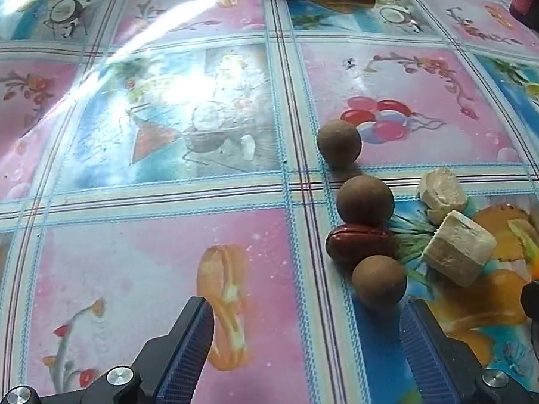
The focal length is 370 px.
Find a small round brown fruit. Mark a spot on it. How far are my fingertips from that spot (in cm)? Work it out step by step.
Where the fingertips would meet: pixel (305, 314), depth ≈ 13.1 cm
Small round brown fruit: pixel (338, 139), depth ≈ 17.4 cm
Ahead = object depth − fingertip depth = 17.4 − 13.1 = 4.3 cm
Right of the fingertips ≈ 1.6 cm
Down from the fingertips ≈ -7.3 cm
Total distance = √(ahead² + right² + down²) = √(4.3² + 1.6² + (-7.3)²) = 8.6 cm
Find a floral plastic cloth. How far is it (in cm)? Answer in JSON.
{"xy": [102, 150], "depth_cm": 18.5}
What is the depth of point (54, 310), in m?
0.14
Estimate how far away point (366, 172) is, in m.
0.19
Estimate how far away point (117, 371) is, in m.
0.07
